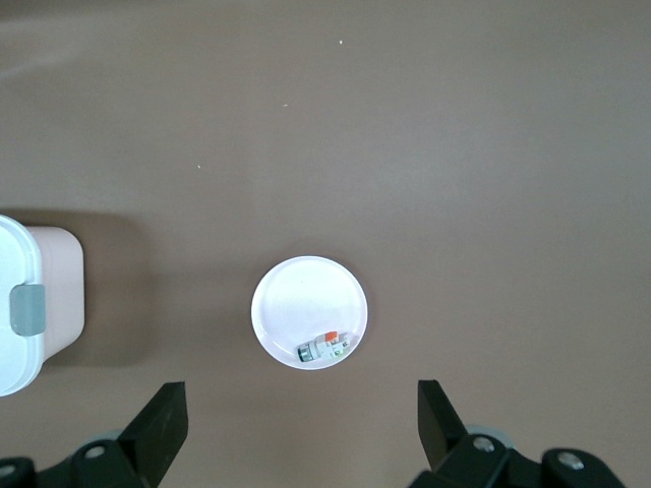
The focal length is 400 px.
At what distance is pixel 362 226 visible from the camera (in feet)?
2.057

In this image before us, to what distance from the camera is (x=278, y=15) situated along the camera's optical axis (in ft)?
1.972

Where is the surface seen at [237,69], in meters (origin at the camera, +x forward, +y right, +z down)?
(0.610, -0.141, -0.275)

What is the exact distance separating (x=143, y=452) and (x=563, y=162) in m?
0.676

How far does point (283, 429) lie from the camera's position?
0.660 meters

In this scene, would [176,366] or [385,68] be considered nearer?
[385,68]

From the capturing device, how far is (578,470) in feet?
0.297

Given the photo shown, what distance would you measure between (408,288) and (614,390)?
38.1cm

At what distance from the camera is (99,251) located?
2.105 feet

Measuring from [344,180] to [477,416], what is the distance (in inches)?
17.58

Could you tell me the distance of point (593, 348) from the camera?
0.633m

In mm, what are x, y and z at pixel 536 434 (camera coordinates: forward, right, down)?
(649, 347, 315)

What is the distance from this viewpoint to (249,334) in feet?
2.125

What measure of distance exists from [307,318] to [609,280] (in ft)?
1.599

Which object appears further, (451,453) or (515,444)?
(515,444)

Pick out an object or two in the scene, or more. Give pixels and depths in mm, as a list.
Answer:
- pink plate (305, 301): 633 mm
- silver-green button (327, 349): 613 mm

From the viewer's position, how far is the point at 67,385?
2.177ft

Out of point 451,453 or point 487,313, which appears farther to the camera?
point 487,313
